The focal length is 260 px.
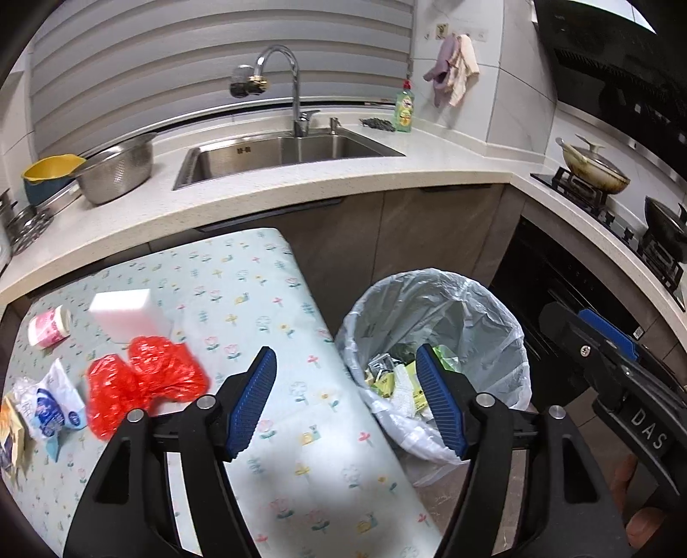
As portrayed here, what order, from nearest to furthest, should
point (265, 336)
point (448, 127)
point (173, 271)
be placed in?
point (265, 336) < point (173, 271) < point (448, 127)

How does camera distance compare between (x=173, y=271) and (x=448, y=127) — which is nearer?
(x=173, y=271)

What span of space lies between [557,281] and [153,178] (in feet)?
3.998

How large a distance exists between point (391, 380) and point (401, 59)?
1252 millimetres

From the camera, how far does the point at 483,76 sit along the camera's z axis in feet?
2.050

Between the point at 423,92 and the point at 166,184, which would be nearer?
the point at 166,184

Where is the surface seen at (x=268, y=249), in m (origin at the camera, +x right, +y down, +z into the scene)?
(-0.122, -0.048, 0.410)

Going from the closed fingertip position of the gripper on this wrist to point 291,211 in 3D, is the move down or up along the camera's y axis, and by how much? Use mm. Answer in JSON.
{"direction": "up", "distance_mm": 162}

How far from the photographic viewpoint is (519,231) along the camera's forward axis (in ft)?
2.483

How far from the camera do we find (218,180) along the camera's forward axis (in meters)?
0.464

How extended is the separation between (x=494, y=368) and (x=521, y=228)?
642 mm

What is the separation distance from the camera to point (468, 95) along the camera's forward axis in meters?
0.721

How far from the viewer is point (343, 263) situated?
651mm

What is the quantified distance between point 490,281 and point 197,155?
1154 millimetres

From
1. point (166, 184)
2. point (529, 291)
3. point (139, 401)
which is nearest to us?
point (139, 401)

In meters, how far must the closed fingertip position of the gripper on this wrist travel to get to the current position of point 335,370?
0.142

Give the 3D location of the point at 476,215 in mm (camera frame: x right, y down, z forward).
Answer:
(431, -208, 775)

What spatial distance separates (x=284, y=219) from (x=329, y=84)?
2.480 feet

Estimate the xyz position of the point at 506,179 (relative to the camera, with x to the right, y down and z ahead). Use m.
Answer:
(0.528, -0.324, 0.704)

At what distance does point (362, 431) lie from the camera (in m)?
0.211

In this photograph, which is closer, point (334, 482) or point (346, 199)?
point (334, 482)

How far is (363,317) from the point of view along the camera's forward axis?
0.347 m

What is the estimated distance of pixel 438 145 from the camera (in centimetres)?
79.9

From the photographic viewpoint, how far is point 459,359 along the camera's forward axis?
41.6 centimetres

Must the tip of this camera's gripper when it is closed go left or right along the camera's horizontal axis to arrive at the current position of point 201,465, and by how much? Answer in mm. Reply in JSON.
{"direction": "left", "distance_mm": 35}

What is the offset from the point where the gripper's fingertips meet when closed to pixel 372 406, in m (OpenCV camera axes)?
(0.026, 0.085, 0.097)
